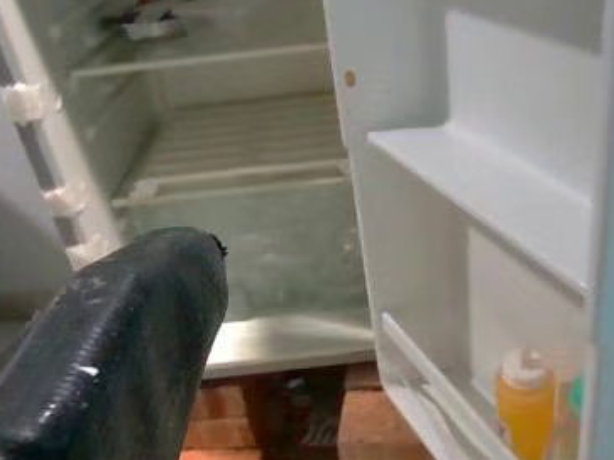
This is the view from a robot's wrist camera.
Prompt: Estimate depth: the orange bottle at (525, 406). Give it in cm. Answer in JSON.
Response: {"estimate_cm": 55.1}

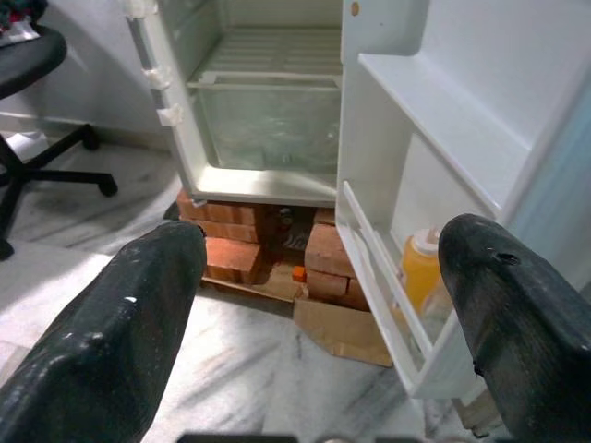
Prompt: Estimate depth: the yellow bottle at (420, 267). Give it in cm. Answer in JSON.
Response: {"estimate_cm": 46.3}

